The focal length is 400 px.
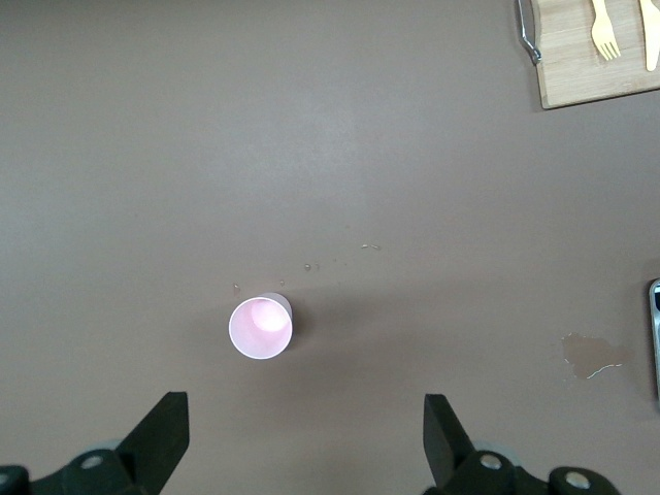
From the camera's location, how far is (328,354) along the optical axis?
1.857 ft

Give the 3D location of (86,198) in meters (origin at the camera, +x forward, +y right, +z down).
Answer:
(0.546, -0.340, -0.074)

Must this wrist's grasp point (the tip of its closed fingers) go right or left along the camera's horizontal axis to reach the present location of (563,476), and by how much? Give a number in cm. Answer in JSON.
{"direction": "right", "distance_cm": 6.6}

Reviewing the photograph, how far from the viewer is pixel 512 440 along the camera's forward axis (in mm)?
577

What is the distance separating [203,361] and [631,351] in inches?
24.01

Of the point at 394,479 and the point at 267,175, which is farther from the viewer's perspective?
the point at 394,479

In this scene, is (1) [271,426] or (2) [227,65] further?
(1) [271,426]

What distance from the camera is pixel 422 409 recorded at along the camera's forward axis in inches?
22.56

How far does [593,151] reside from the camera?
21.17 inches

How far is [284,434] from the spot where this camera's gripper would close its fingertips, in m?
0.465

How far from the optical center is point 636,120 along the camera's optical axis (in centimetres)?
53.3

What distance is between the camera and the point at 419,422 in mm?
575

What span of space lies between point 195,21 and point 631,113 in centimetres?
59.5

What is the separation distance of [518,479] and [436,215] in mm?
470

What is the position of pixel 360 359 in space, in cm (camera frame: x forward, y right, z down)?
(56.6, 3.9, 15.2)

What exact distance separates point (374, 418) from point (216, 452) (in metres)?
0.237

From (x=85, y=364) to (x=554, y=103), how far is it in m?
0.745

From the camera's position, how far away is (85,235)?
21.67 inches

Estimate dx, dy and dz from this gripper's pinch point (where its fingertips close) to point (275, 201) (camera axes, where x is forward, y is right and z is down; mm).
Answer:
(381, -68, -131)

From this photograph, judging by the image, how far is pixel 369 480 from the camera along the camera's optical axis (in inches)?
22.97

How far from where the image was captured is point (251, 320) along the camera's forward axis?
0.550 meters

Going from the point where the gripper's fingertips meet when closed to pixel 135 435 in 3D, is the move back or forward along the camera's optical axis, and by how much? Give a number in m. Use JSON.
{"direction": "back", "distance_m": 0.047}

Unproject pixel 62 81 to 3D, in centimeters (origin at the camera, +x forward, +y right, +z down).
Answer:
(53.0, -36.3, -22.8)

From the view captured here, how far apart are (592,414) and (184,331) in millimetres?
599
